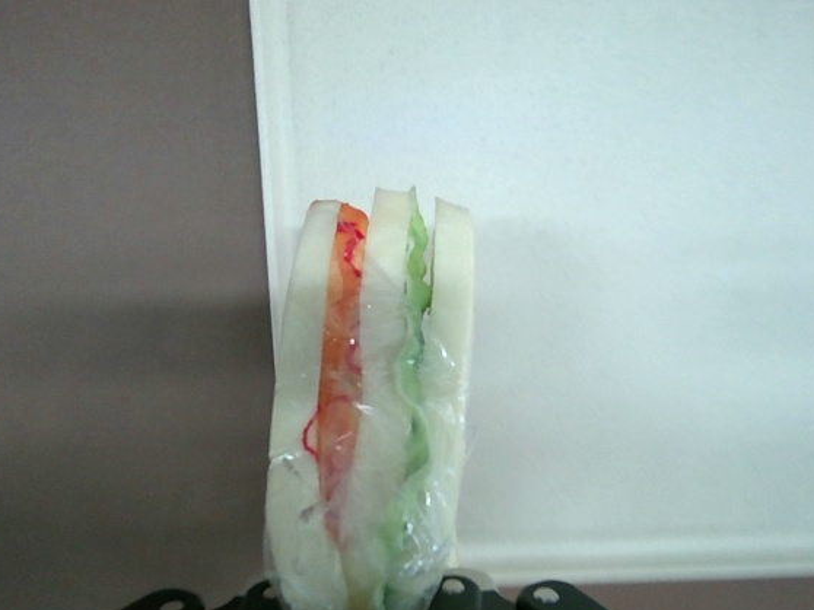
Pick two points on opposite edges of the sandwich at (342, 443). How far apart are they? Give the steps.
True size ≈ 3.9 cm
Edge pixels: (269, 439), (463, 452)
Size in pixels = √((463 − 269)² + (452 − 439)²) = 194 px
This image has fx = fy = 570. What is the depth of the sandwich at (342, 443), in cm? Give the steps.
Depth = focal length × true size / size in pixels = 570 × 3.9 / 194 = 11.5 cm
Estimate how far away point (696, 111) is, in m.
0.227
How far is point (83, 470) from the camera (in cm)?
24.9
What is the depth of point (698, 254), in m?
0.239
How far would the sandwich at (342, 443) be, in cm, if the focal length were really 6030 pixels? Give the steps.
Depth = focal length × true size / size in pixels = 6030 × 3.9 / 194 = 121.2 cm
